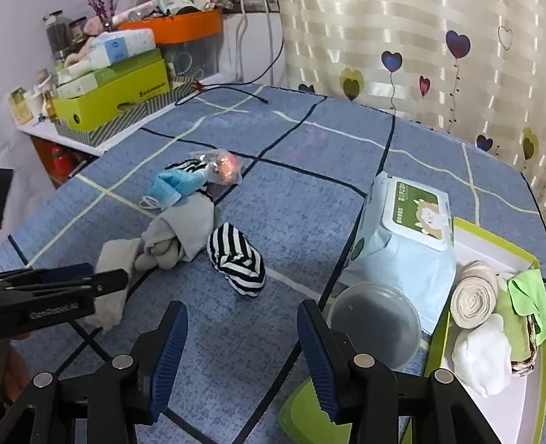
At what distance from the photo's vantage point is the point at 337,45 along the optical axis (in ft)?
1.736

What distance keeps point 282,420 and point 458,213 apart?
0.343 m

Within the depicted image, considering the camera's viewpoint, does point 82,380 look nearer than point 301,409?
Yes

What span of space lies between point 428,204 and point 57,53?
119.9 centimetres

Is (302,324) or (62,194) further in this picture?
(62,194)

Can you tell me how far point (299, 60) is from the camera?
56.6 centimetres

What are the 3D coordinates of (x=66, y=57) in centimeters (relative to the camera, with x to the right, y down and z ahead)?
(-71.3, -61.4, 66.3)

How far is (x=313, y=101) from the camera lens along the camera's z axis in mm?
562

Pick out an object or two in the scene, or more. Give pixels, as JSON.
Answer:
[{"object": "green-rimmed tray", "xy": [532, 426]}]

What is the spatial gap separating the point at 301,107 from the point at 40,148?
1.015m

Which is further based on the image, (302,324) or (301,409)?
(301,409)

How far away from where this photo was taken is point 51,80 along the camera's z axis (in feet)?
1.860

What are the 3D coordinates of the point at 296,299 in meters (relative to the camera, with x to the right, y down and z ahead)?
(0.022, 0.070, 0.246)

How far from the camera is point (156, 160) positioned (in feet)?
1.323

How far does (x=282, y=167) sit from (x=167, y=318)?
314 mm

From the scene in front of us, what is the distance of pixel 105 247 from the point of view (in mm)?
262

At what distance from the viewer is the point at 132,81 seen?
0.539 meters

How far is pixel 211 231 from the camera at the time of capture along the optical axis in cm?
28.5
